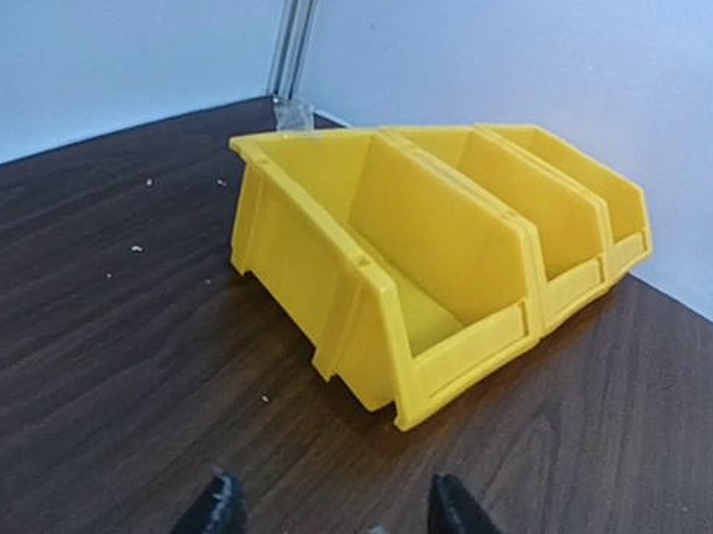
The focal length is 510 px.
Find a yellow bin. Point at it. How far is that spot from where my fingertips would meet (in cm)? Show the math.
Where the fingertips would meet: pixel (336, 498), depth ≈ 9.3 cm
Yellow bin: pixel (359, 284), depth ≈ 21.7 cm
Ahead = object depth - fingertip depth = 21.7 - 9.3 = 12.4 cm
Right of the fingertips ≈ 1.1 cm
Down from the fingertips ≈ -3.2 cm
Straight-line distance = √(ahead² + right² + down²) = √(12.4² + 1.1² + (-3.2)²) = 12.9 cm
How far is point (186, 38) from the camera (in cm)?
49.9
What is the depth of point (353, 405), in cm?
24.6
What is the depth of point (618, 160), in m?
0.464
